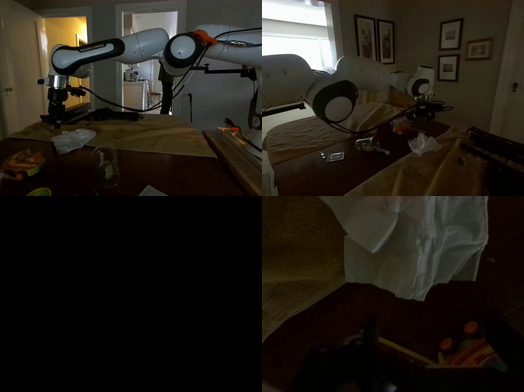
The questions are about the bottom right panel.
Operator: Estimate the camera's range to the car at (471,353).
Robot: Roughly 27.3 centimetres.
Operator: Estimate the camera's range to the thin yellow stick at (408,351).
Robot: Roughly 31.5 centimetres.
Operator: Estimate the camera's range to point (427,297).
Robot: Roughly 26.9 centimetres.
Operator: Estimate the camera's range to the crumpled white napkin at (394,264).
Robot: Roughly 20.9 centimetres.
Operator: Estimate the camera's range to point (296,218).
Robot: Roughly 21.3 centimetres.
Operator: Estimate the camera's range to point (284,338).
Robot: Roughly 30.4 centimetres.
